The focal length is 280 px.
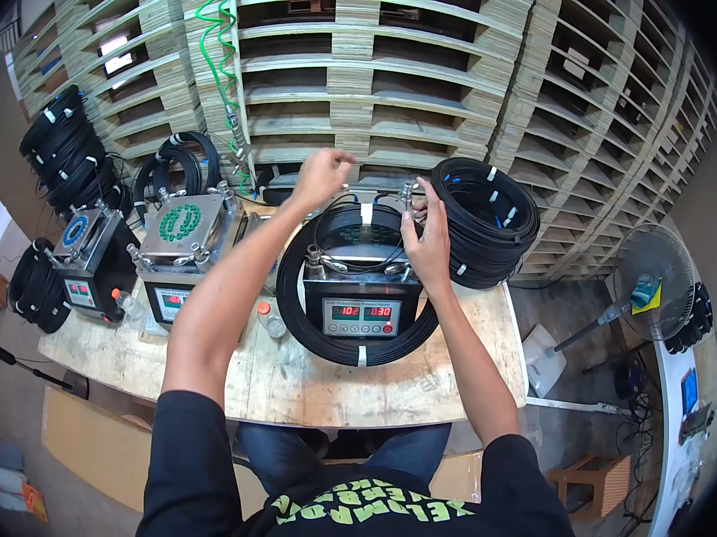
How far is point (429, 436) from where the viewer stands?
58.7 centimetres

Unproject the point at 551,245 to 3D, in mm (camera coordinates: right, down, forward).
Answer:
(1295, -159, 1508)

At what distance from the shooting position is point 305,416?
550 millimetres

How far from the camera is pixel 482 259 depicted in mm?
667

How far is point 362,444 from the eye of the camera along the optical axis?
80.3cm

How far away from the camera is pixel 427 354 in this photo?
65.8 cm

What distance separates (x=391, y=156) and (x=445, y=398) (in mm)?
812

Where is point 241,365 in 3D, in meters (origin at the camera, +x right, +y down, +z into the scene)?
(-0.285, 0.240, 0.601)

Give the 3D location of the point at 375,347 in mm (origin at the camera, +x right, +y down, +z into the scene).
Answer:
(35, 159, 535)

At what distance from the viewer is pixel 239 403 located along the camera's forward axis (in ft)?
1.794

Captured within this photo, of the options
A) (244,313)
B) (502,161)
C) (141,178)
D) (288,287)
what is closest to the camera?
(244,313)

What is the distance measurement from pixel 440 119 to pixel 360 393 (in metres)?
1.040

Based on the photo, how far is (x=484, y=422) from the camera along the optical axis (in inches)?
13.11

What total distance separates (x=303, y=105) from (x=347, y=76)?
0.188 metres

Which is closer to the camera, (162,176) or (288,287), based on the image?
(288,287)

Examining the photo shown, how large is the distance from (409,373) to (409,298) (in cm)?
19.6

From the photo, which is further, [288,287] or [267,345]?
[267,345]

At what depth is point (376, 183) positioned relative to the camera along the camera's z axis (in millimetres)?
1087

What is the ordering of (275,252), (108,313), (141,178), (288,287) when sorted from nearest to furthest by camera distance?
(275,252) < (288,287) < (108,313) < (141,178)

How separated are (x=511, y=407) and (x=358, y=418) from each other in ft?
1.139

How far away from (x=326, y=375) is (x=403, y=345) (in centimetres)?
21.0

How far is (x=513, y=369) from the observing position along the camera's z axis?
63.7 cm
